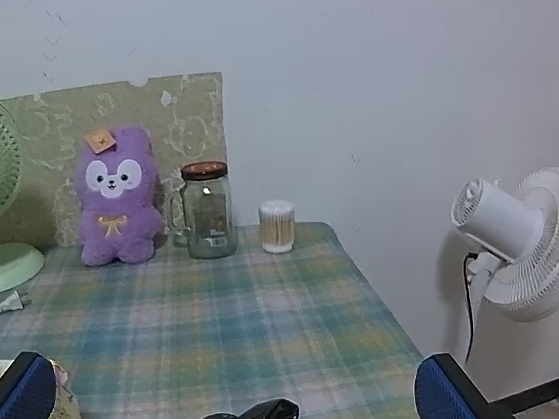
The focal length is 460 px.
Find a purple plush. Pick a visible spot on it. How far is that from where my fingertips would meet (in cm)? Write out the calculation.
Where the fingertips would meet: at (238, 356), depth ≈ 12.9 cm
Purple plush: at (121, 222), depth ≈ 69.4 cm
Forward = object depth - fingertip depth = 69.4 - 12.9 = 56.5 cm
Right of the fingertips ≈ -17.7 cm
Down from the fingertips ≈ -4.8 cm
Distance = √(forward² + right² + down²) = √(56.5² + (-17.7)² + (-4.8)²) = 59.4 cm
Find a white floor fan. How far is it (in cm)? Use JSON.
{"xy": [537, 236], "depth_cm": 66.4}
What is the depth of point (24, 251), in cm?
73.9
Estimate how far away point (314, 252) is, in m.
0.710
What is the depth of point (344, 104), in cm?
77.1
